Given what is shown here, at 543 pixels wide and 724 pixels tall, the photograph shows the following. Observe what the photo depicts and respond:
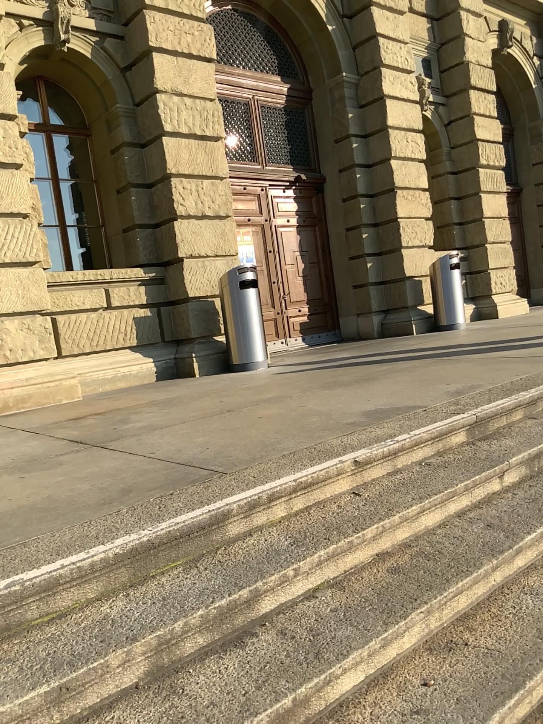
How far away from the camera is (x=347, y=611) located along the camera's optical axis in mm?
1837

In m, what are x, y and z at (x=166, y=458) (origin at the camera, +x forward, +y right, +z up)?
(2.81, -0.48, -0.49)

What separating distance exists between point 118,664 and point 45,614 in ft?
0.95

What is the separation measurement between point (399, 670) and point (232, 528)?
2.42 feet

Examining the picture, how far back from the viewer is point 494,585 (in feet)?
6.94

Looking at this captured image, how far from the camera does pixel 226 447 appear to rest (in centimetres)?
295

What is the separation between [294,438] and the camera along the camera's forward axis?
2994mm

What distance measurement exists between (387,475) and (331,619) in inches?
37.2

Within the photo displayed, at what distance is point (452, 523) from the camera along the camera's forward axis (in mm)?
2375

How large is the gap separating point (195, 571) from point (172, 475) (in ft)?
2.25

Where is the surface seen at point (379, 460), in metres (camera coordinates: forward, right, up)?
(2.73, 0.50, -0.49)

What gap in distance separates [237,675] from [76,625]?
464mm

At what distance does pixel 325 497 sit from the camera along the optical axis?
2.42 m

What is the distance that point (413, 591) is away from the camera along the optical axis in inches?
75.7

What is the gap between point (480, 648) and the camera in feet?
5.90

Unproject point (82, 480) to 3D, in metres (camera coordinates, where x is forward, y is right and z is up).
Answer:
(2.54, -0.80, -0.54)

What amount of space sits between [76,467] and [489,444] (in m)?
2.00

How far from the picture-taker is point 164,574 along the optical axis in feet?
6.27
